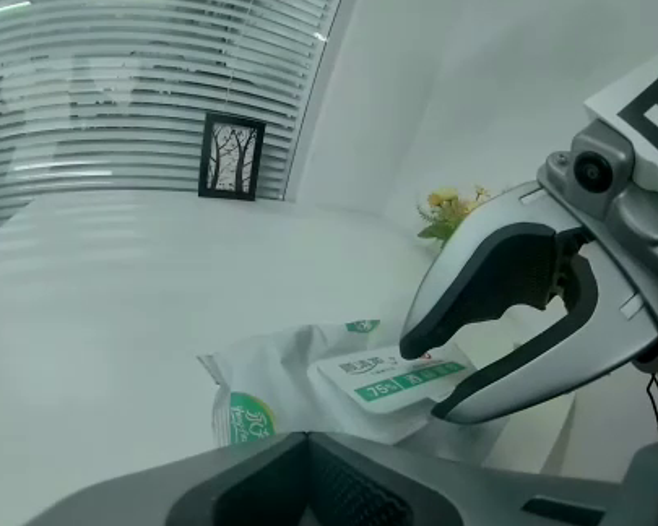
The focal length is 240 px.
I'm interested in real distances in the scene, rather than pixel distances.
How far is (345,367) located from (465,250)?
92 millimetres

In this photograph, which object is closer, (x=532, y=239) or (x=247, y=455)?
(x=247, y=455)

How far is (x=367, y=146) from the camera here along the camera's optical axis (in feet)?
1.94

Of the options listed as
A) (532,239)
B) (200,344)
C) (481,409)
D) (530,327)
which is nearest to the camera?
(481,409)

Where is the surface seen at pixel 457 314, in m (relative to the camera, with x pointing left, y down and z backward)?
(-0.067, 0.024, -0.117)

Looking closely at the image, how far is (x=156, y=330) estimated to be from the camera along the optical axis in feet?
0.50

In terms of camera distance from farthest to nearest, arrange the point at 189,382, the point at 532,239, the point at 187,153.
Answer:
the point at 187,153 > the point at 189,382 > the point at 532,239

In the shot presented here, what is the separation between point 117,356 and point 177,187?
1.421 ft

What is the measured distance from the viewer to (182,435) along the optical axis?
0.319 ft

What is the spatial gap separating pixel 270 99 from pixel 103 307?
0.49 metres

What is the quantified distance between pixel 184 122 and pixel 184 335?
0.45m

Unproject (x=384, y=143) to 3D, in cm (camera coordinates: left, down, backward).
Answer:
(-13.8, -30.2, -60.1)

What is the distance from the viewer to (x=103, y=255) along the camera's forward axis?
208mm

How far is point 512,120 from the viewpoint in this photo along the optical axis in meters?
0.42

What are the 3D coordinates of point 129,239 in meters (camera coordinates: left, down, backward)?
(0.239, -0.038, -0.249)

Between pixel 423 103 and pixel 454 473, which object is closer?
pixel 454 473

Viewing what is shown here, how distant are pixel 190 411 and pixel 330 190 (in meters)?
0.57

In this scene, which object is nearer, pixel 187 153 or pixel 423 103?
pixel 187 153

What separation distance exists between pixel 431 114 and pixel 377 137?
0.514 ft

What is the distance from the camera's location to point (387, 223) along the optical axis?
65.7cm

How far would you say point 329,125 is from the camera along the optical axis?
0.53m

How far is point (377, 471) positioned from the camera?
59 mm

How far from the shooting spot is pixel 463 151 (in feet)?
1.69
